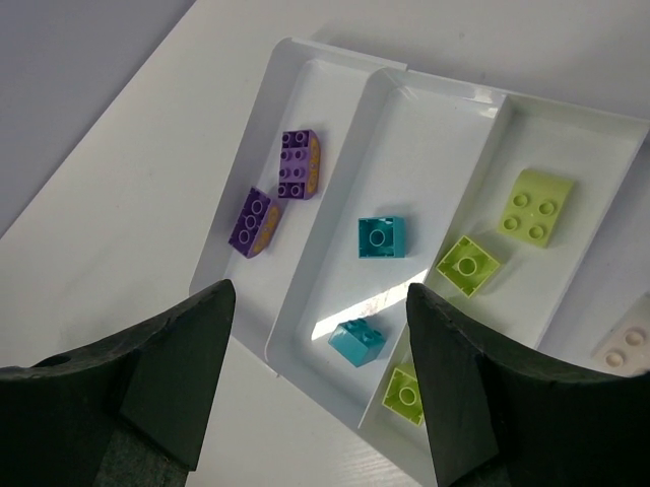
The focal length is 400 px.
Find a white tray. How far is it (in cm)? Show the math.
Location: (428, 149)
Edges: (238, 152), (554, 312)
Size in pixels = sqrt((554 - 238)**2 + (312 - 152)**2) = 354 px
Real size ~ 29.0 cm
Distance = focal length * real size / size in pixels = 400 * 29.0 / 354 = 32.8 cm
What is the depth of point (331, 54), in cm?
33.0
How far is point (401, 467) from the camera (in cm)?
27.8
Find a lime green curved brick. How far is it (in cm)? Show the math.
Location: (538, 197)
Edges: (520, 239), (548, 174)
Size in pixels = sqrt((548 - 520)**2 + (239 - 174)**2) = 71 px
Real size ~ 4.6 cm
Distance = focal length * real size / size in pixels = 400 * 4.6 / 71 = 25.9 cm
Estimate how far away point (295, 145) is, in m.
0.362
